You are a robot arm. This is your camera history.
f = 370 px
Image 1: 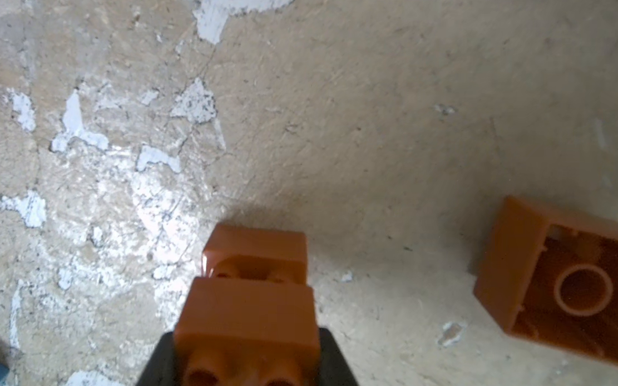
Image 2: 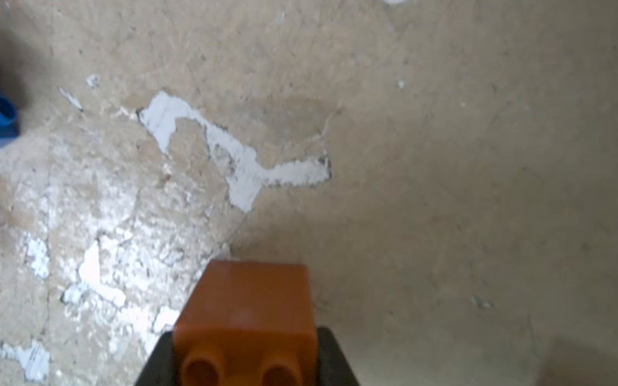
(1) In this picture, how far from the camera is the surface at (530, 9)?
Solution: 0.12 metres
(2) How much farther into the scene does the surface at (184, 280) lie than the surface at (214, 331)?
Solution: 0.04 metres
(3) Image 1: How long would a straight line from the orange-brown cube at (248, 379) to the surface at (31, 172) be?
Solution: 0.10 metres
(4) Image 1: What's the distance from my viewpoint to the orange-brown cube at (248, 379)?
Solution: 0.09 metres
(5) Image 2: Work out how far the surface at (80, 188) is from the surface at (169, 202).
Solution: 0.03 metres
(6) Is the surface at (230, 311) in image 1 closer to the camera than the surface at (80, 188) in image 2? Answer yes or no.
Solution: yes
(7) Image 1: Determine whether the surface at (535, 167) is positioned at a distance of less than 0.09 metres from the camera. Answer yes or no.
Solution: no
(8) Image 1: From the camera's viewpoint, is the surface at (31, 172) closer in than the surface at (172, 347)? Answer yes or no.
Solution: no
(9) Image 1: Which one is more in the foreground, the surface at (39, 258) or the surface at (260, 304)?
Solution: the surface at (260, 304)
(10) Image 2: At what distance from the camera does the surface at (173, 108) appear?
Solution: 0.11 metres
